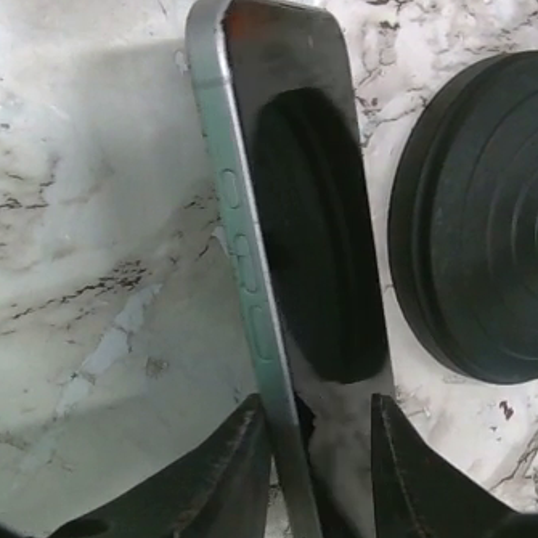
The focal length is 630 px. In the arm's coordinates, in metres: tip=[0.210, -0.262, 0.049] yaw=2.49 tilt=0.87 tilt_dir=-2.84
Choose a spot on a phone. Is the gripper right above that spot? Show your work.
Phone: pixel (269, 60)
Where the gripper would land: (322, 408)
Error right in the image ≈ -0.013 m
Error up in the image ≈ 0.077 m
Image right, in the arm's axes = (cos(yaw), sin(yaw)) = (cos(2.49), sin(2.49)) = (-0.795, 0.606)
Image up, in the arm's axes = (-sin(yaw), cos(yaw)) = (-0.606, -0.795)
Move = error right · image right + error up · image up = -0.013 · (-0.795, 0.606) + 0.077 · (-0.606, -0.795) = (-0.036, -0.069) m
Target = tip + move = (0.210, -0.262) + (-0.036, -0.069) = (0.174, -0.331) m
Distance to move = √((-0.036)² + (-0.069)²) = 0.078 m
Lined up (within 0.02 m)? 0.078 ≥ 0.02, so no
